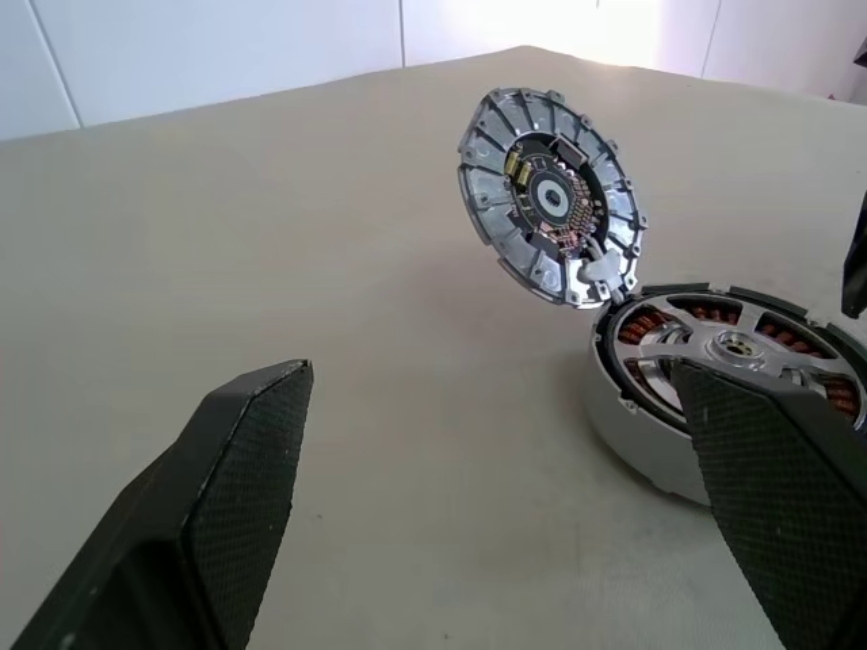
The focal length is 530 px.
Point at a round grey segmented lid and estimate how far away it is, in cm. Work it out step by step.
Pixel: (546, 188)
Opposite edges: (503, 88), (597, 307)
Span in pixels = sqrt((597 - 503)^2 + (307 - 88)^2) = 238 px
Physical span ≈ 8.6 cm
Distance = focal length * physical span / span in pixels = 530 * 8.6 / 238 = 19.2 cm
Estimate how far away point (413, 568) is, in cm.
14.5
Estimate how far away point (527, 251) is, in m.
0.196
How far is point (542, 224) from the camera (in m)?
0.197
